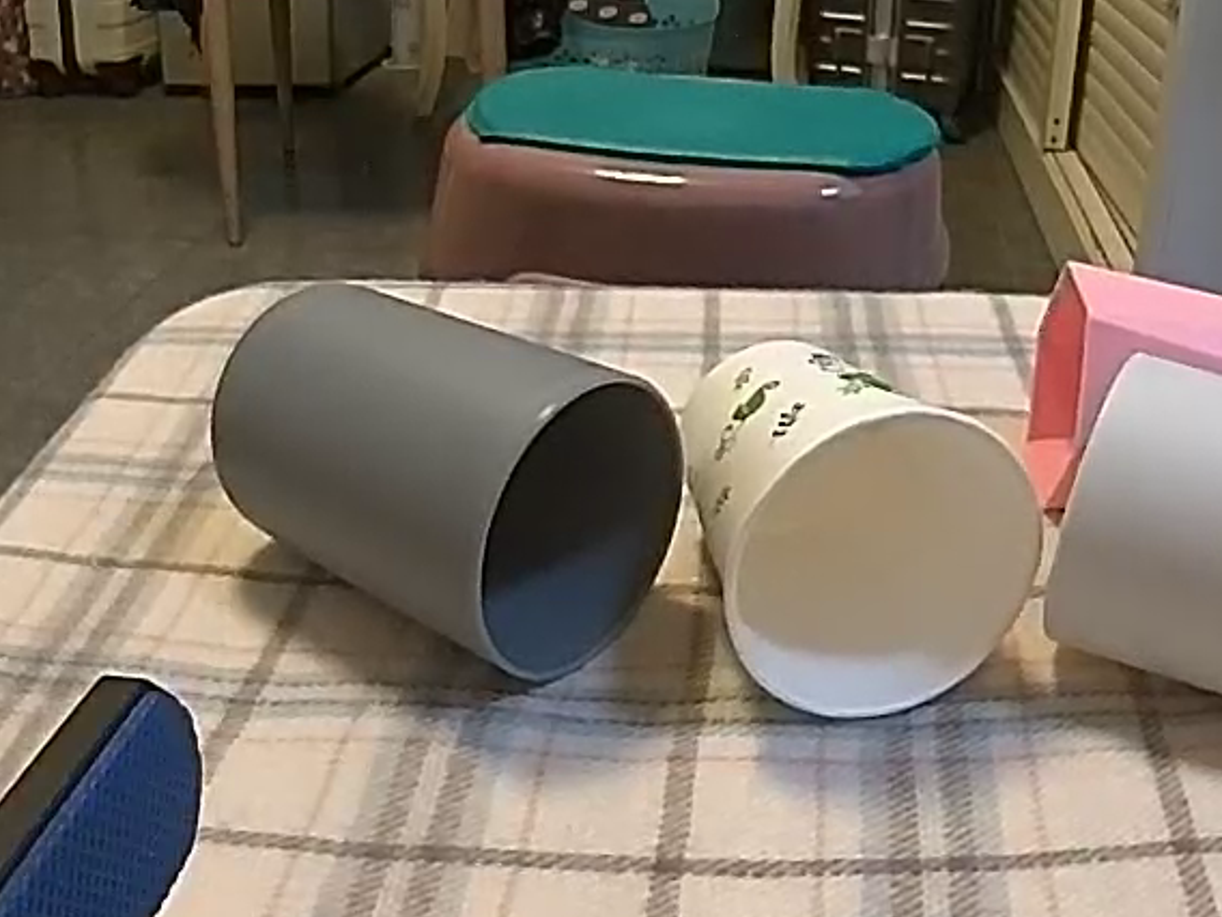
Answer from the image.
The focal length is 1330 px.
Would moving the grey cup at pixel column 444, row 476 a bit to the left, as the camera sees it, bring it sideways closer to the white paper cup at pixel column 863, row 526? No
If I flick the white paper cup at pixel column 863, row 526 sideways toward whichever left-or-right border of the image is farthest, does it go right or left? Left
